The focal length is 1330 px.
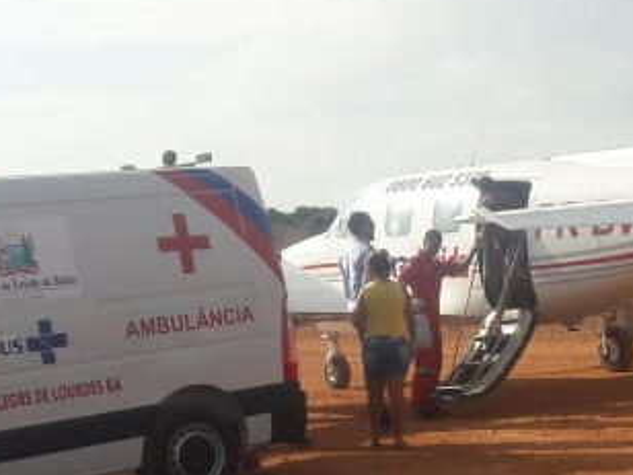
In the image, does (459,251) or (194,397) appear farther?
(459,251)

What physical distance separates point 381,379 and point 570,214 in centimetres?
228

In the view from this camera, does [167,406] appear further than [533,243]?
No

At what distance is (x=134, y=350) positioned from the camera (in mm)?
9650

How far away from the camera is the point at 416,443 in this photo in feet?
40.8

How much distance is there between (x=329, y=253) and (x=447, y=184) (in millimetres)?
2443

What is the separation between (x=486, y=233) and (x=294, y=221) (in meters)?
32.3

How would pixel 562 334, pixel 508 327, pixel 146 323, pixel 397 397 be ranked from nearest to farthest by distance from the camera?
pixel 146 323 → pixel 397 397 → pixel 508 327 → pixel 562 334

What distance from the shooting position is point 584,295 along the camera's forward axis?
15.5m

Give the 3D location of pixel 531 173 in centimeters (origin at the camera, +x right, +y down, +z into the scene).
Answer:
(268, -80, 1651)

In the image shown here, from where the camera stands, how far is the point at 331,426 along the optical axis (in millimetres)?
14383

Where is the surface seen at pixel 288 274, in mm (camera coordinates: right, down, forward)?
(-333, 451, 16228)

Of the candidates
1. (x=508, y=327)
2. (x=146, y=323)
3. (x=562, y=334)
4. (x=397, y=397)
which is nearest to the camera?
(x=146, y=323)

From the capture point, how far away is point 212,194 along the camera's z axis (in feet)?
33.6

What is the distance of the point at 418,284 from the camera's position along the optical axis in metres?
13.9

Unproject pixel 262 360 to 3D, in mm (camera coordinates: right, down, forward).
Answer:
(-414, 943, 10211)

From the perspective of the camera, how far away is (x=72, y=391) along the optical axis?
30.8ft

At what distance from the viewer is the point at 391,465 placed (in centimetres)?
1123

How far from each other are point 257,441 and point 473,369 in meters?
4.71

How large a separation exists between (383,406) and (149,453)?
358 cm

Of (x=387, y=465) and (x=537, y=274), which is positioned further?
(x=537, y=274)

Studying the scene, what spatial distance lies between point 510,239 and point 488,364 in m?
1.73

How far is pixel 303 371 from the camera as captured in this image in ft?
70.8
